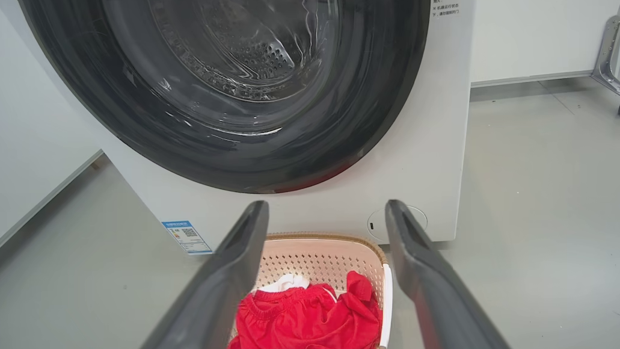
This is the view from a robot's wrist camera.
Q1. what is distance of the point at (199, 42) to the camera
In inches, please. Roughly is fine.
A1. ~18 in.

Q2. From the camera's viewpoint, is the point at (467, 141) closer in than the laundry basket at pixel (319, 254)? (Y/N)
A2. N.

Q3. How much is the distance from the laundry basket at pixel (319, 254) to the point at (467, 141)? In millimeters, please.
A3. ~604 mm.

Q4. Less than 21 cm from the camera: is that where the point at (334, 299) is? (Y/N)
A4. N.

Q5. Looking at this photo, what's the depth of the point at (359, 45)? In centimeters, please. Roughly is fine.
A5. ~36 cm.

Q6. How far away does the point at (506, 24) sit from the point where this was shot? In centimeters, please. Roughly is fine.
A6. ~84 cm.

